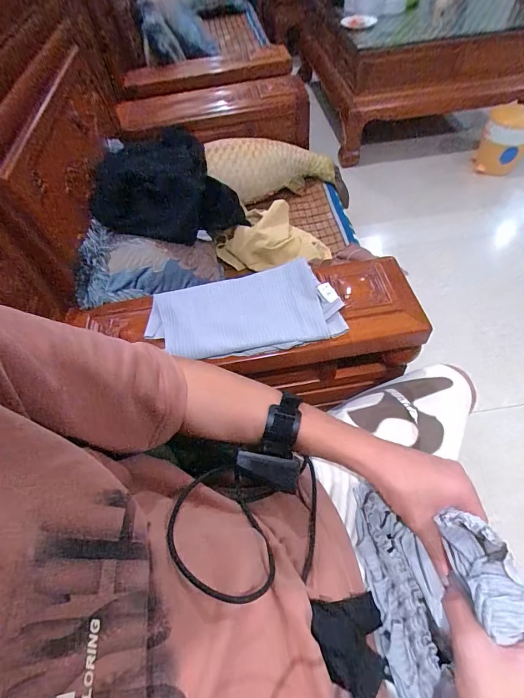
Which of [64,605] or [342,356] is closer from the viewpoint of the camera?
[64,605]

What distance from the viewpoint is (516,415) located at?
1.089 meters

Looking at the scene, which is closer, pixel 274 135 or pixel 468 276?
pixel 274 135

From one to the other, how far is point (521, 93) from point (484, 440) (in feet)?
6.089

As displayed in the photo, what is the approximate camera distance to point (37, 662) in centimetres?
19.9

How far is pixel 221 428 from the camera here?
401 mm

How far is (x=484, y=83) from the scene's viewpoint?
5.973 ft

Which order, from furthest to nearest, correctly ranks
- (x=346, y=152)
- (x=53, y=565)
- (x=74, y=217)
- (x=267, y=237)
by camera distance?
(x=346, y=152) > (x=267, y=237) > (x=74, y=217) > (x=53, y=565)

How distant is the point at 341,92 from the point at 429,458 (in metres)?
1.918

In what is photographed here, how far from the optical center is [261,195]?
106.8 cm

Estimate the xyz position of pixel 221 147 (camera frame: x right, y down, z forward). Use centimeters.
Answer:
(-10.7, -53.6, 97.3)

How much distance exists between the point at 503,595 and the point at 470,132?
242.7 cm

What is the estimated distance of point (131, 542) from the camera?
0.872 feet

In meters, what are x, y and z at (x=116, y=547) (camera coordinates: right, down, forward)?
(-0.103, 0.140, 0.257)

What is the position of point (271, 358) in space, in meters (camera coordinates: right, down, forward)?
(0.013, 0.013, 0.533)

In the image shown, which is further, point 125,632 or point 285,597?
point 285,597

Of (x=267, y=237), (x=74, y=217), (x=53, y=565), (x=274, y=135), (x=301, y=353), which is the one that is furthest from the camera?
(x=274, y=135)

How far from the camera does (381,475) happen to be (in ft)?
1.247

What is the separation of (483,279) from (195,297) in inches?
55.07

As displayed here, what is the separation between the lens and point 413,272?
1.498 m

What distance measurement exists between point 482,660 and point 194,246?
2.410 feet

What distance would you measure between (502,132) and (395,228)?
64.5 centimetres

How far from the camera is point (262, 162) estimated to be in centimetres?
100.4
